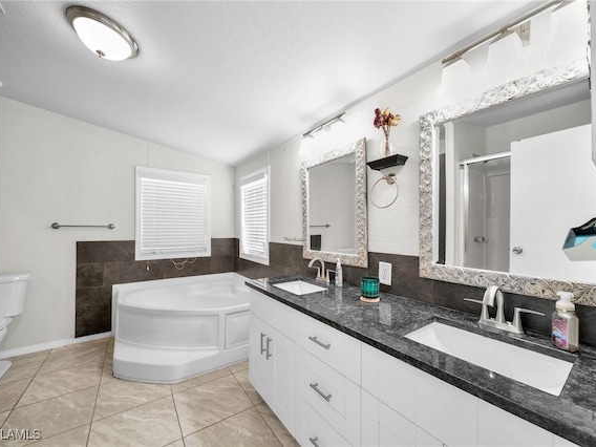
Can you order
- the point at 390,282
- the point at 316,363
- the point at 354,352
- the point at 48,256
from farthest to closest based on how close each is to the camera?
the point at 48,256, the point at 390,282, the point at 316,363, the point at 354,352

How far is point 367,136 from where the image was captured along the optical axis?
1.88 metres

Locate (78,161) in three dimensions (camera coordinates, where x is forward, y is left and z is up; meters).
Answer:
(3.00, 2.41, 0.69)

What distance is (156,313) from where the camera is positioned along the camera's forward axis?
2.51 meters

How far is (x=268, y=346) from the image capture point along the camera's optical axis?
6.00 feet

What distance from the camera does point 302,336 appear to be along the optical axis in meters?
1.49

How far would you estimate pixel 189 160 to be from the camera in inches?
143

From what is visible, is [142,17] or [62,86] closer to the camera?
[142,17]

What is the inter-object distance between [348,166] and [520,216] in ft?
3.74

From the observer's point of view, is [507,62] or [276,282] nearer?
[507,62]

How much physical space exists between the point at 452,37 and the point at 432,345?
4.84 feet

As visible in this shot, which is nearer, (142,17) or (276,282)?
(142,17)

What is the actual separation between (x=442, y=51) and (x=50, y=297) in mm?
4031

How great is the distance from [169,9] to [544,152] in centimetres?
186

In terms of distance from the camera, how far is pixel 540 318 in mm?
1051

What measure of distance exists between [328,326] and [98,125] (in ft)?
11.2

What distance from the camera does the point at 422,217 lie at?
1481 millimetres

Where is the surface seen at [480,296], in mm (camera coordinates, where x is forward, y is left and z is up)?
(1247, -865, -346)

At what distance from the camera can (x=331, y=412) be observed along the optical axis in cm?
128

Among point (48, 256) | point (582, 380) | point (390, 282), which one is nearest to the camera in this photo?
point (582, 380)

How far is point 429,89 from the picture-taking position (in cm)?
148

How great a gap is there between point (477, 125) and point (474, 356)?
1053 mm

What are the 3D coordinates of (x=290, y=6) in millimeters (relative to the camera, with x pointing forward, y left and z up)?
(1246, 34, 1008)
